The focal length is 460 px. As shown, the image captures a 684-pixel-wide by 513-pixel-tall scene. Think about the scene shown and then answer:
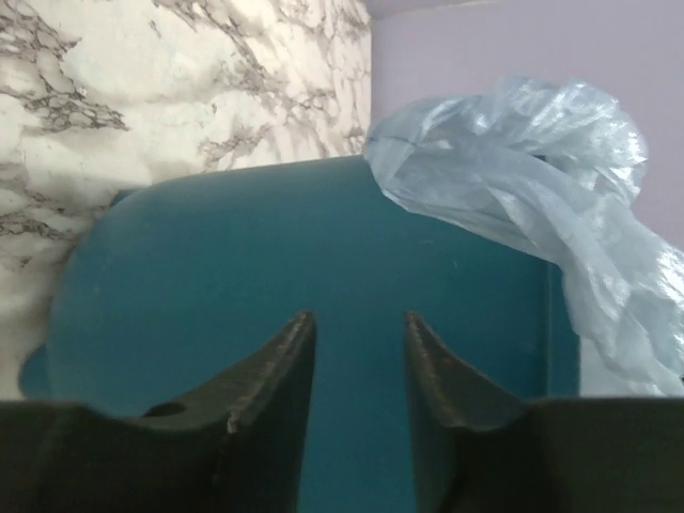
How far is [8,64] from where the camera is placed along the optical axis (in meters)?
0.255

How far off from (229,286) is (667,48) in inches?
32.58

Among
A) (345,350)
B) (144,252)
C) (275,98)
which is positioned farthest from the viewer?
(275,98)

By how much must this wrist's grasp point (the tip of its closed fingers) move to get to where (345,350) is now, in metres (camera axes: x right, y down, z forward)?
(-0.003, 0.015, 0.025)

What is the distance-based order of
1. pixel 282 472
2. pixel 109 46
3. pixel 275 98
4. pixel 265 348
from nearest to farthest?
1. pixel 282 472
2. pixel 265 348
3. pixel 109 46
4. pixel 275 98

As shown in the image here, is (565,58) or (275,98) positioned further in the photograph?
(565,58)

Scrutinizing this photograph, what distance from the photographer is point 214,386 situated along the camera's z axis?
8.8 centimetres

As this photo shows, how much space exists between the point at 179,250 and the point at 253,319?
0.189ft

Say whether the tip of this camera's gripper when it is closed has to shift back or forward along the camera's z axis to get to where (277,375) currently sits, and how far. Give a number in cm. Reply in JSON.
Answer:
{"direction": "back", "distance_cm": 5.6}

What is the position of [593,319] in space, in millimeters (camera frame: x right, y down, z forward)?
(66, 16, 115)

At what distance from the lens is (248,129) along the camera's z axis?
468 millimetres

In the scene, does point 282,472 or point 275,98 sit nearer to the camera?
point 282,472

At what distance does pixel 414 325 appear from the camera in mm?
125

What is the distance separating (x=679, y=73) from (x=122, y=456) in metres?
0.909

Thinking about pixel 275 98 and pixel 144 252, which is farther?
pixel 275 98

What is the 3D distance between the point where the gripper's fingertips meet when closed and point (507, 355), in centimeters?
5.2

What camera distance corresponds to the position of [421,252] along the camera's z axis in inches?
6.70

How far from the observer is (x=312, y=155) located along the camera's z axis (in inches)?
24.04

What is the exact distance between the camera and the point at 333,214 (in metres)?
0.194

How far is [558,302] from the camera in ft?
0.469

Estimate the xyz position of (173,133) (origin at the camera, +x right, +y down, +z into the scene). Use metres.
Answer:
(-0.129, -0.096, 0.369)

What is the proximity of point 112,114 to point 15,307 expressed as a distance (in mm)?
135

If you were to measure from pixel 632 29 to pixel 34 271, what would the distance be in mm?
868

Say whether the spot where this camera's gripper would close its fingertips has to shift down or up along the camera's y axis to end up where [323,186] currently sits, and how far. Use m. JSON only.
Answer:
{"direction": "up", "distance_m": 0.052}

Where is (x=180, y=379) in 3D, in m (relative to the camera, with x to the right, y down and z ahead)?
(-0.070, 0.053, 0.205)

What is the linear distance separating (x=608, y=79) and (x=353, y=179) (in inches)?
28.72

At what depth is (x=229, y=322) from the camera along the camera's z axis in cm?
19.8
